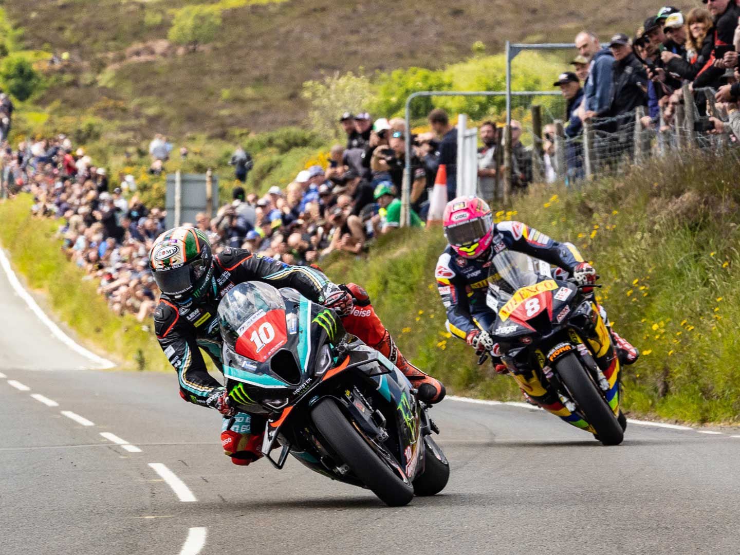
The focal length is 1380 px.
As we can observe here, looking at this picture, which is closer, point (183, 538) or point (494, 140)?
point (183, 538)

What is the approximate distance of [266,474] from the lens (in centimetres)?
1034

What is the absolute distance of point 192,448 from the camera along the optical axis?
1209cm

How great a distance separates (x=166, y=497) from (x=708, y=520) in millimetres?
3563

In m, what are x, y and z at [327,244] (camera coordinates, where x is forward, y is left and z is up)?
(24.36, 0.76, 0.58)

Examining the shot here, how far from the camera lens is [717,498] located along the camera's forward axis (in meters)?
7.56

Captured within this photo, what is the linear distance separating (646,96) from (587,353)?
20.9 feet

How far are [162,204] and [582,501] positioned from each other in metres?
50.1

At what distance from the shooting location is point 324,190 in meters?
23.8

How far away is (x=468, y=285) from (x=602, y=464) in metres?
2.38

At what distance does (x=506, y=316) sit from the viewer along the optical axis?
10.6 meters

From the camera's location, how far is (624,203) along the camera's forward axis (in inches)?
647

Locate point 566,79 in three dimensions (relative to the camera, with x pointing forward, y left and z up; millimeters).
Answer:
(17109, -2427, 2452)

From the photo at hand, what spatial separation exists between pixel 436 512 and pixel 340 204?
16.0m

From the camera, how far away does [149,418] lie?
15.6 m

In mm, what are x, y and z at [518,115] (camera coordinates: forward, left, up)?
(24156, -2600, 2824)

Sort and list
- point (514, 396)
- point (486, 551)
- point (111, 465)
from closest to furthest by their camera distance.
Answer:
point (486, 551)
point (111, 465)
point (514, 396)

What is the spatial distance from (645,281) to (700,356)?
2.04m

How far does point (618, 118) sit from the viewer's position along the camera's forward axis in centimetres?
1631

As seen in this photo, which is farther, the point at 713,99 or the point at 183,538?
the point at 713,99

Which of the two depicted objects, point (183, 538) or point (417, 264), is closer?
point (183, 538)

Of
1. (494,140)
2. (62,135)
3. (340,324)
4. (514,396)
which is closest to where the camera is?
(340,324)

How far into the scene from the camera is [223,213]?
28.8 meters
